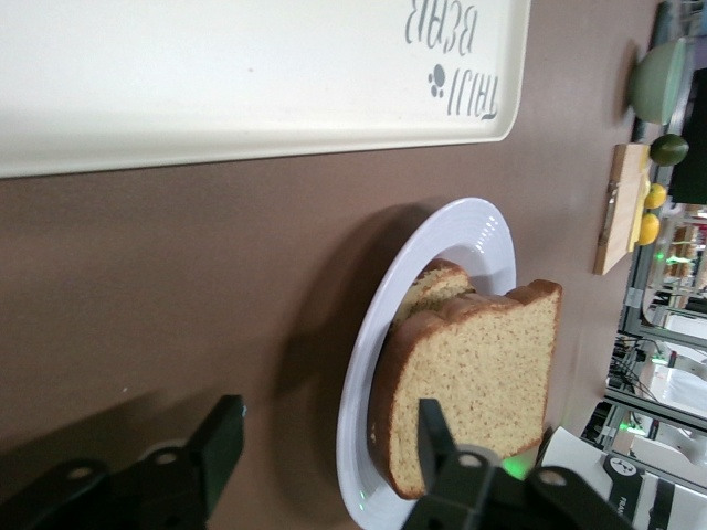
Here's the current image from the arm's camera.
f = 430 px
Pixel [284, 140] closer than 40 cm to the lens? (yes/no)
Yes
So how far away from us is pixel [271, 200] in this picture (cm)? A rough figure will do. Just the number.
18
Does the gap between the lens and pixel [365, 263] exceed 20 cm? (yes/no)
Yes
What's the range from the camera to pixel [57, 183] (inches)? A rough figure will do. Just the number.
5
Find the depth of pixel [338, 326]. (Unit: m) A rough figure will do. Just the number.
0.24
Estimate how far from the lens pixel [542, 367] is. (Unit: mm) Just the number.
279
